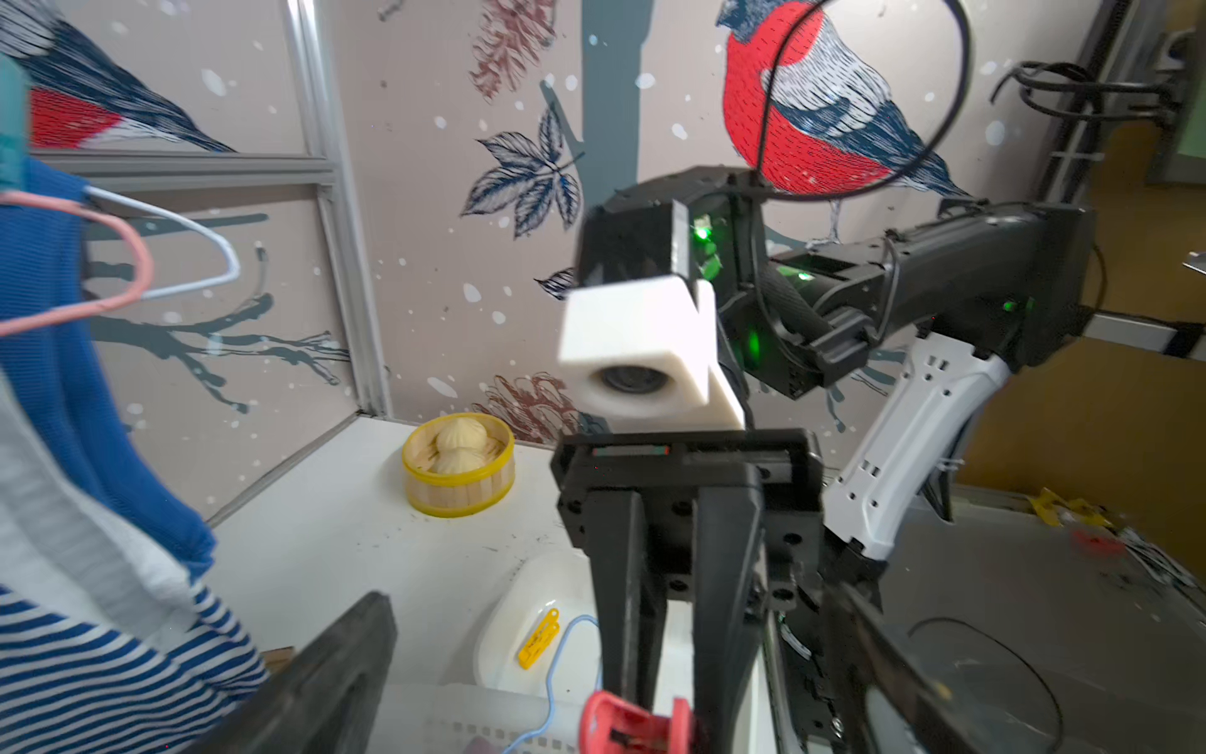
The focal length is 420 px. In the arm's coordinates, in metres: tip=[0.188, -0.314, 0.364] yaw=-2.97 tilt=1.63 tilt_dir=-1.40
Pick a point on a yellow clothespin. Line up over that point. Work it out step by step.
Yellow clothespin: pixel (538, 639)
Where the gripper would land: (597, 712)
Gap right in the image ≈ -0.056 m
Gap up in the image ≈ 0.234 m
Image right, in the arm's axes = (cos(yaw), sin(yaw)) = (cos(-2.97), sin(-2.97)) = (-0.985, -0.171)
Image up, in the arm's axes = (-sin(yaw), cos(yaw)) = (0.171, -0.985)
Move = gap right × image right + gap up × image up = -0.056 × (-0.985, -0.171) + 0.234 × (0.171, -0.985) = (0.095, -0.221) m
Target = tip + move = (0.188, -0.314) + (0.095, -0.221) = (0.283, -0.535) m
Distance to move = √(0.095² + (-0.221)²) = 0.241 m
Lined up before the move (within 0.02 m)? 0.241 ≥ 0.02, so no
